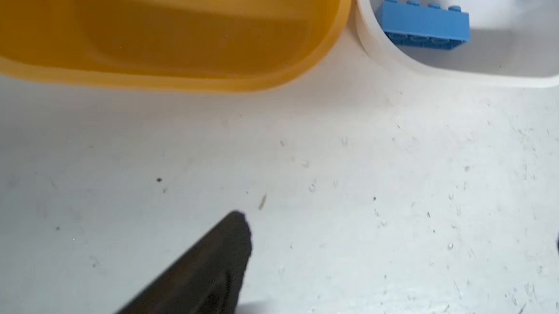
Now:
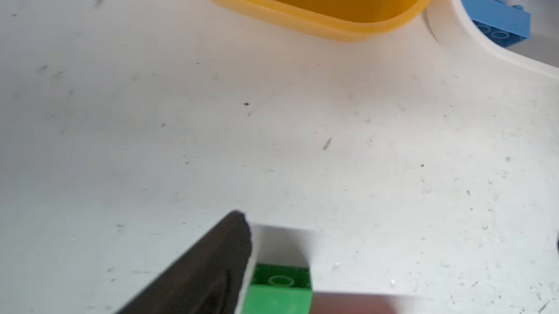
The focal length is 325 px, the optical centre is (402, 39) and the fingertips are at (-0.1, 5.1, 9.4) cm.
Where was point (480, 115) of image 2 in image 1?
[431, 128]
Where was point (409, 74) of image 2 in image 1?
[348, 101]
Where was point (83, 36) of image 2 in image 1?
out of view
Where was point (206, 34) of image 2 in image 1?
[96, 109]
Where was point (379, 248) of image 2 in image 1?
[337, 300]
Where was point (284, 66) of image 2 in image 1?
[198, 126]
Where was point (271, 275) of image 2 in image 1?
out of view
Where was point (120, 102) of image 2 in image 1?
[0, 212]
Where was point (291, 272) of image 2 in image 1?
out of view
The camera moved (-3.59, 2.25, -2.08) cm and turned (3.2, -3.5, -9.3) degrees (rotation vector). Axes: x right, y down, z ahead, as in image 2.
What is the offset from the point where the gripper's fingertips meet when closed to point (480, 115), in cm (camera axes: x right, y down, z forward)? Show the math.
Same point in image 1: (431, 128)
Lens distortion: small
With the camera's turn undone = (431, 128) rotated by (-3.2, 3.5, 9.3) degrees = (435, 154)
Shift in x = 435 - 480 = -45 px
Pixels from centre = 435 - 402 = 33 px
Depth = (focal length * move right - pixels from centre * move ahead) / shift = (325 * (-3.59) - 33 * (-2.08)) / (-45) = (-1166.75 - (-68.64)) / (-45) = -1098.11 / (-45) = 24.4 cm
Right of the camera ≈ 5.8 cm
Down from the camera ≈ 5.3 cm
From the fingertips = (right, down, depth) - fingertips = (5.8, 5.3, 24.4) - (-0.1, 5.1, 9.4) = (5.9, 0.2, 15.0) cm
Between the fingers? no
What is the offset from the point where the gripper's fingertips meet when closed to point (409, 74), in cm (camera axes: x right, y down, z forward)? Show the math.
Same point in image 1: (348, 101)
Lens distortion: small
With the camera's turn undone = (348, 101) rotated by (-3.2, 3.5, 9.3) degrees = (357, 111)
Shift in x = 357 - 409 = -52 px
Pixels from centre = 357 - 402 = -45 px
Depth = (focal length * move right - pixels from centre * move ahead) / shift = (325 * (-3.59) - (-45) * (-2.08)) / (-52) = (-1166.75 - 93.6) / (-52) = -1260.35 / (-52) = 24.2 cm
Right of the camera ≈ 0.5 cm
Down from the camera ≈ 2.4 cm
From the fingertips = (right, down, depth) - fingertips = (0.5, 2.4, 24.2) - (-0.1, 5.1, 9.4) = (0.6, -2.7, 14.8) cm
Between the fingers? no
